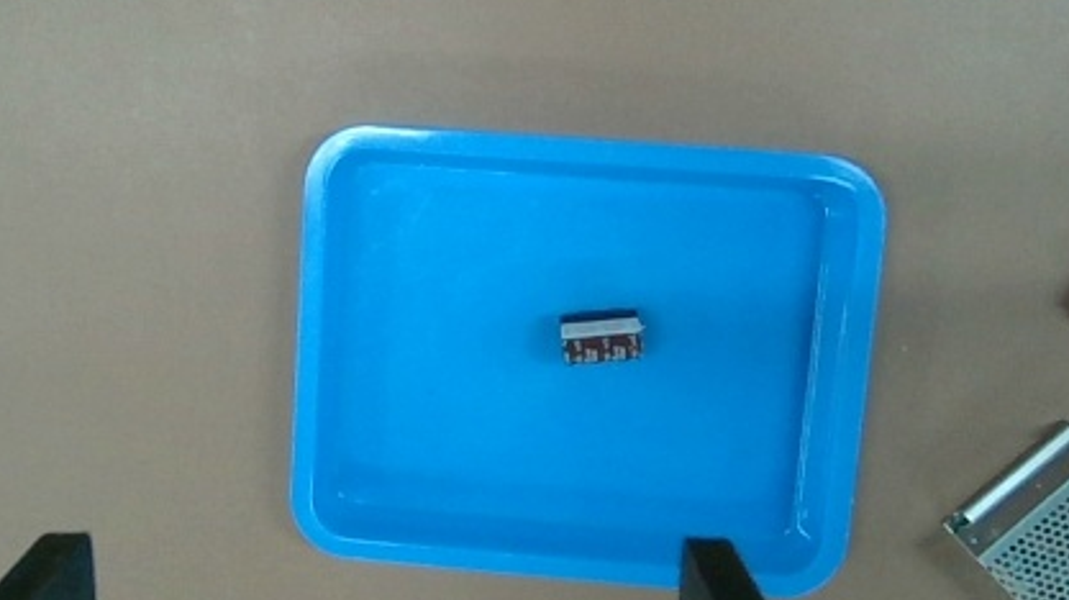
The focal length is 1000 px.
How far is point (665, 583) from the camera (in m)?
0.593
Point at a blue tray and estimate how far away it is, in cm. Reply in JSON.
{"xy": [455, 444], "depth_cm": 61.9}
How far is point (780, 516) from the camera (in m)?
0.610
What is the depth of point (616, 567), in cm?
59.5
